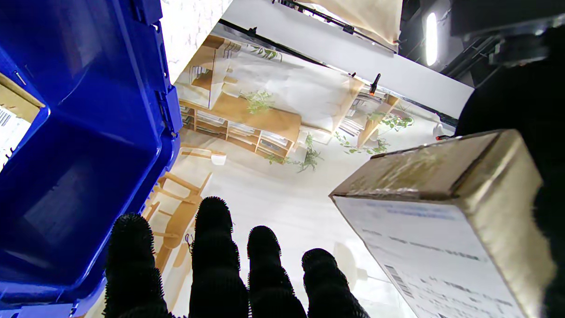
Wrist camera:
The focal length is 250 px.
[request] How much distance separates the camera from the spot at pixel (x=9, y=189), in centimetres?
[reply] 24.5 centimetres
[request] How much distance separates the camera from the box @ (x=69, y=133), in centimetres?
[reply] 28.5 centimetres
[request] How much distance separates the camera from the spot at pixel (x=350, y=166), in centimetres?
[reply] 93.6 centimetres
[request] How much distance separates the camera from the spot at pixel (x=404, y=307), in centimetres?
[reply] 61.4 centimetres
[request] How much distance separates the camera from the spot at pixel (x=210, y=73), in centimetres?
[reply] 108.7 centimetres
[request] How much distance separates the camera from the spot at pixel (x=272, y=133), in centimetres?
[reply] 95.7 centimetres
